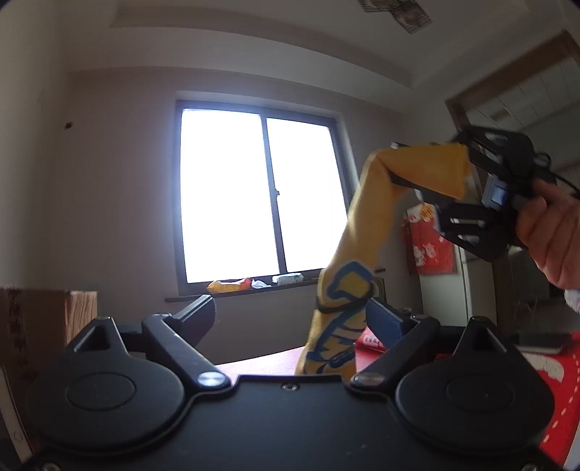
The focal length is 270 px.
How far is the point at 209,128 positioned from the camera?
1.899 metres

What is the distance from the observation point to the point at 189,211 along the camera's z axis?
5.582ft

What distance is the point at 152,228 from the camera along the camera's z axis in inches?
58.06

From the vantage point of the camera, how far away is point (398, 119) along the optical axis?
258.9 cm

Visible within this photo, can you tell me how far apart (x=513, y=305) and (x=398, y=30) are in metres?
2.516

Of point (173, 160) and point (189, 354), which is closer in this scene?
point (189, 354)

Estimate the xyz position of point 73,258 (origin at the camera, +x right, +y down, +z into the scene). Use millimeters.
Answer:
(-1263, 133, 1199)

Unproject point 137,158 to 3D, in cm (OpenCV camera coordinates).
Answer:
(-98.9, -50.2, 150.9)

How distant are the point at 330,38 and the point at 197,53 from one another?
1.022m

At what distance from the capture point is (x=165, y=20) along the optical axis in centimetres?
113.4

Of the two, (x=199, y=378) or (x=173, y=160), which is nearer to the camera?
(x=199, y=378)

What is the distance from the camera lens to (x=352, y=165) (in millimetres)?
2244

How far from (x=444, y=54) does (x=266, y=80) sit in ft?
5.425

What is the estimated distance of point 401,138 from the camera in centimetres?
252.6

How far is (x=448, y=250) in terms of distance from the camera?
5.759ft

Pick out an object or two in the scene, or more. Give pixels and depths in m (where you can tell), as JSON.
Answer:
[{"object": "yellow-orange shopping bag", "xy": [365, 232]}, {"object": "red worktop", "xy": [253, 362], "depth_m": 0.750}]

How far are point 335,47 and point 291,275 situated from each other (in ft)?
5.916

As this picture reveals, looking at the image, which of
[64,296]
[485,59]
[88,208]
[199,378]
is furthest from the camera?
[485,59]
